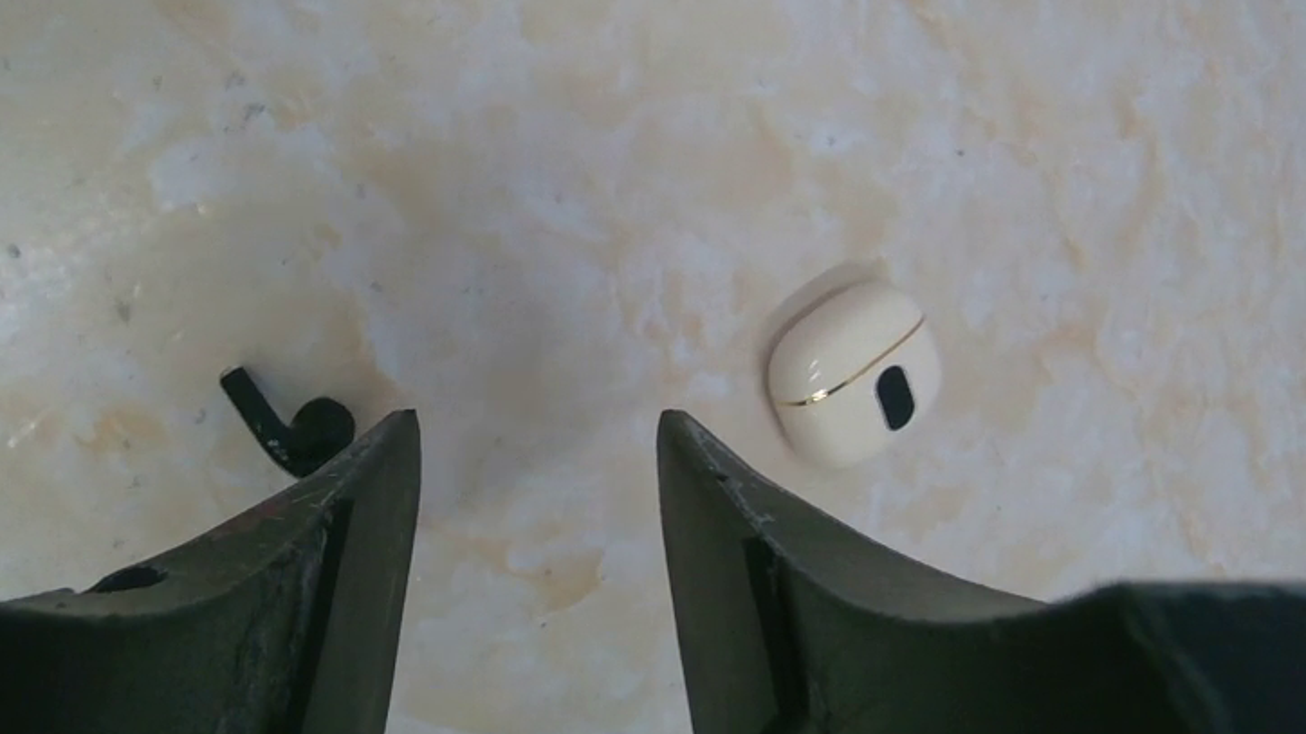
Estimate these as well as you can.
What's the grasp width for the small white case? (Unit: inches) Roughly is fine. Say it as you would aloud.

two inches

